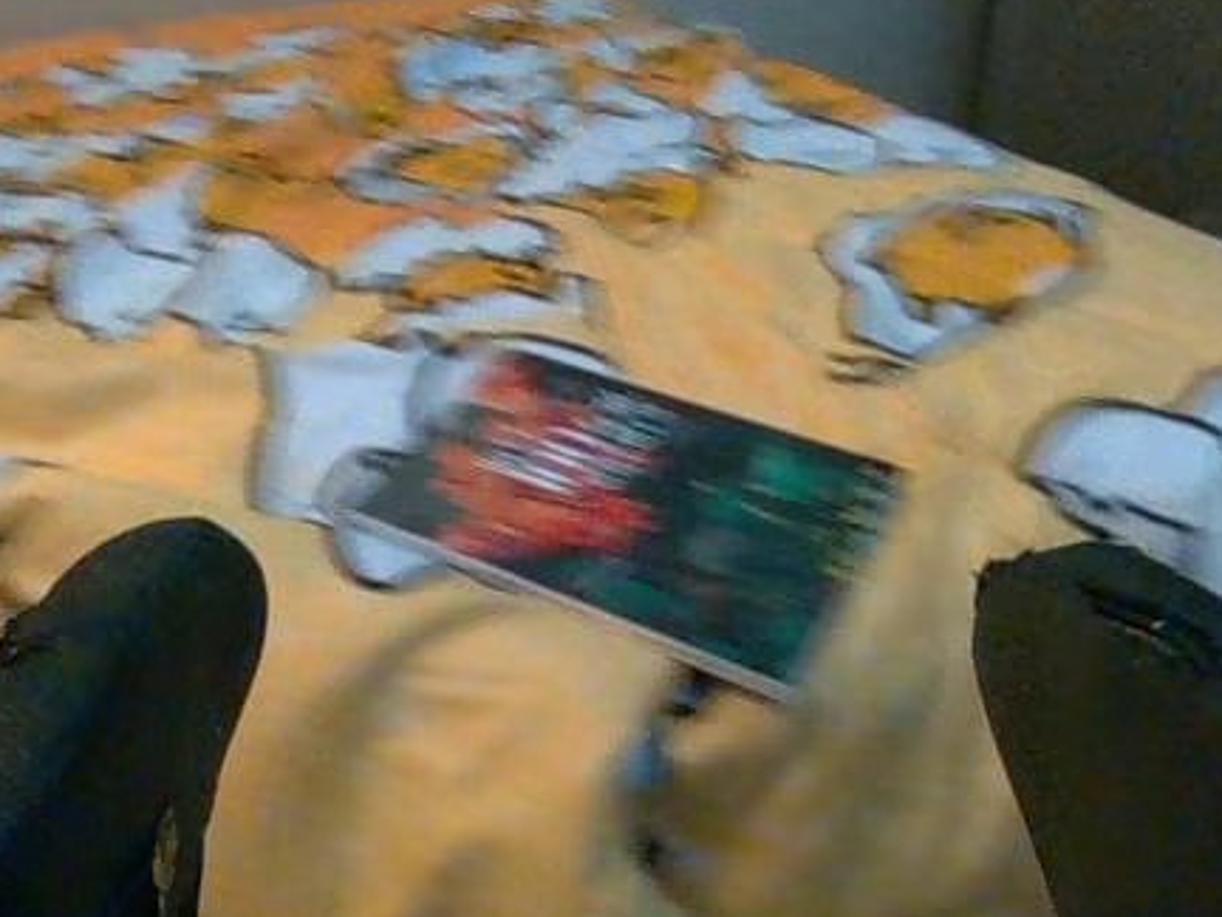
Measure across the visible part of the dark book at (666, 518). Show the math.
Actual span ≈ 19.9 cm
Opposite edges: (417, 430), (844, 582)
Span in pixels = sqrt((844 - 417)^2 + (582 - 430)^2) = 453 px
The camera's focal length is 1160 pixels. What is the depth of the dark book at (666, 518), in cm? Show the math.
Distance = focal length * actual span / span in pixels = 1160 * 19.9 / 453 = 51.0 cm
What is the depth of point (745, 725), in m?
0.408
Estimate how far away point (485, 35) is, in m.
1.225
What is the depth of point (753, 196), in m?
0.761
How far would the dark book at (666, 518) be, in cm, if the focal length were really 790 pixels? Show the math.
Distance = focal length * actual span / span in pixels = 790 * 19.9 / 453 = 34.7 cm
